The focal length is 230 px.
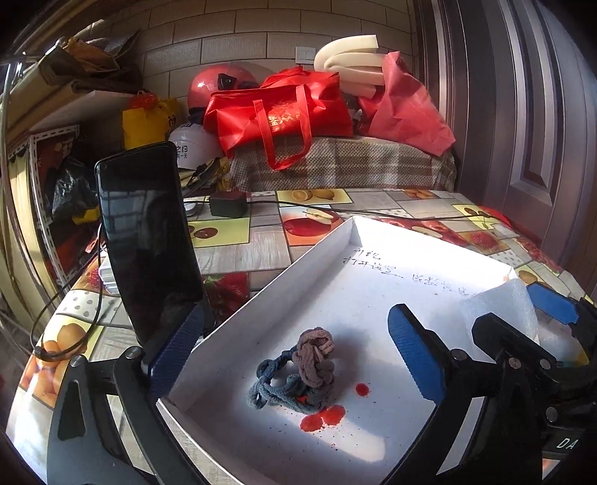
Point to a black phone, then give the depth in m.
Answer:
(149, 239), 0.150 m

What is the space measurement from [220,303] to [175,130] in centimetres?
68.0

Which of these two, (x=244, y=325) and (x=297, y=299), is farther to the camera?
(x=297, y=299)

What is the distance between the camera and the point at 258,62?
27.59 inches

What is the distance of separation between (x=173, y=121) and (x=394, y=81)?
0.72 metres

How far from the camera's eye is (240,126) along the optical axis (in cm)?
52.4

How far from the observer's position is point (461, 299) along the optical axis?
0.21m

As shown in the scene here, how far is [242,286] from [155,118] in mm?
681

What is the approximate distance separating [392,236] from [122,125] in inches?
31.37

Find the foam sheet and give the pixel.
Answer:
[500,306]

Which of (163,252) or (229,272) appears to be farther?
(229,272)

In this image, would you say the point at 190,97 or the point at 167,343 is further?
the point at 190,97

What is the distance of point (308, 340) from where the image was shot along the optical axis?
5.51 inches

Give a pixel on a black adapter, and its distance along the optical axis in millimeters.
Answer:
(228, 204), 399 millimeters

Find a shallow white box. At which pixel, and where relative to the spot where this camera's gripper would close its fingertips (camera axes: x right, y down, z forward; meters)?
(261, 295), offset (-0.026, 0.005, 0.044)

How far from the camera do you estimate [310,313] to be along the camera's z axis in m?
0.21

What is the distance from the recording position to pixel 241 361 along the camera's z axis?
6.22 inches

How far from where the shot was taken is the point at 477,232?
364mm

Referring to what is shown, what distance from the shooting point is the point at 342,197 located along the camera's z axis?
486 millimetres

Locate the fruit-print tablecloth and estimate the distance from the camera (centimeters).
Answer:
[239, 254], 29.9 centimeters

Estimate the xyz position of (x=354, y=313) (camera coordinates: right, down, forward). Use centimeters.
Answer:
(5.6, 6.6, 20.7)

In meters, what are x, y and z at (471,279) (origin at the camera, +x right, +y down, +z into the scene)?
(0.230, 0.046, 0.234)
